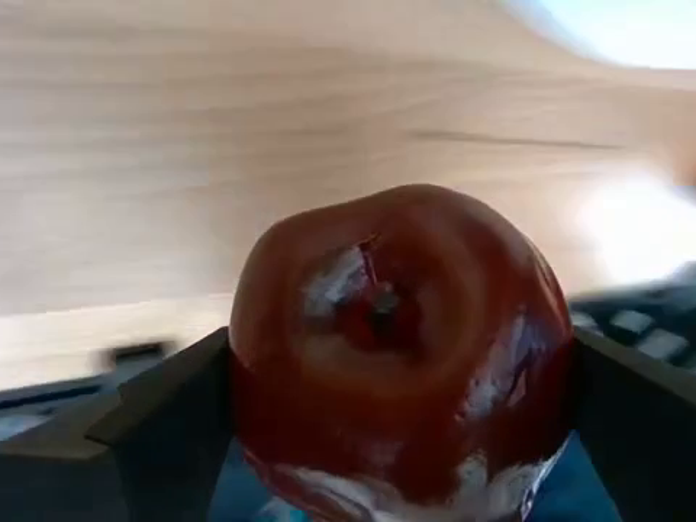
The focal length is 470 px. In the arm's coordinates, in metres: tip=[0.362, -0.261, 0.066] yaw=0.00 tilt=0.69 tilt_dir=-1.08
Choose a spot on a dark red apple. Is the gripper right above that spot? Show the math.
Dark red apple: pixel (390, 341)
Where the gripper would land: (307, 168)
Offset right in the picture: about -0.007 m, after correcting for the viewing angle (in raw pixels, the point is right of the landing spot)
Offset up in the picture: about 0.026 m, after correcting for the viewing angle (in raw pixels, the point is below the landing spot)
Picture right, in the arm's axes = (cos(yaw), sin(yaw)) = (cos(0.00), sin(0.00)) = (1.000, 0.000)
Picture up, in the arm's axes = (-sin(yaw), cos(yaw)) = (0.000, 1.000)
Move = offset right * picture right + offset up * picture up = -0.007 * (1.000, 0.000) + 0.026 * (0.000, 1.000) = (-0.007, 0.026) m
Target = tip + move = (0.362, -0.261) + (-0.007, 0.026) = (0.355, -0.235) m
Length of the move = sqrt((-0.007)^2 + 0.026^2) = 0.027 m
Lined up (within 0.02 m)? 0.027 >= 0.02, so no
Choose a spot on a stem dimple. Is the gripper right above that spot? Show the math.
Stem dimple: pixel (377, 302)
Where the gripper would land: (307, 168)
Offset right in the picture: about -0.007 m, after correcting for the viewing angle (in raw pixels, the point is right of the landing spot)
Offset up in the picture: about 0.028 m, after correcting for the viewing angle (in raw pixels, the point is below the landing spot)
Picture right, in the arm's axes = (cos(yaw), sin(yaw)) = (cos(0.00), sin(0.00)) = (1.000, 0.000)
Picture up, in the arm's axes = (-sin(yaw), cos(yaw)) = (0.000, 1.000)
Move = offset right * picture right + offset up * picture up = -0.007 * (1.000, 0.000) + 0.028 * (0.000, 1.000) = (-0.007, 0.028) m
Target = tip + move = (0.362, -0.261) + (-0.007, 0.028) = (0.355, -0.233) m
Length of the move = sqrt((-0.007)^2 + 0.028^2) = 0.029 m
Lined up (within 0.02 m)? 0.029 >= 0.02, so no
